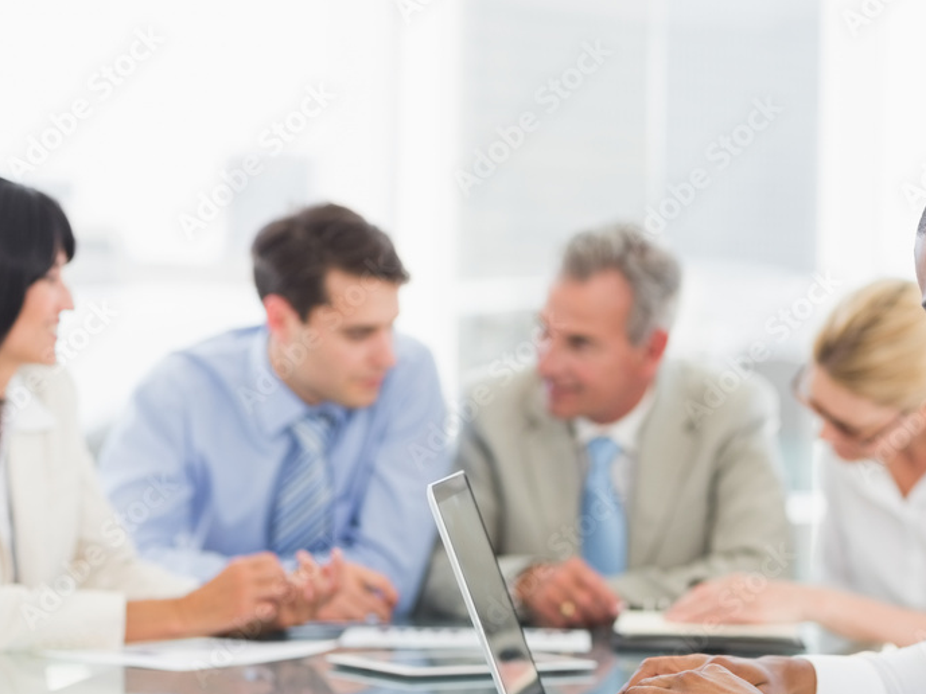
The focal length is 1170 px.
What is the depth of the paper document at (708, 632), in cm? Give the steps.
Opposite edges: (613, 624), (806, 632)
Actual size ≈ 34.3 cm
Size in pixels = √((806 − 613)² + (632 − 624)²) = 193 px
Depth = focal length × actual size / size in pixels = 1170 × 34.3 / 193 = 207.9 cm
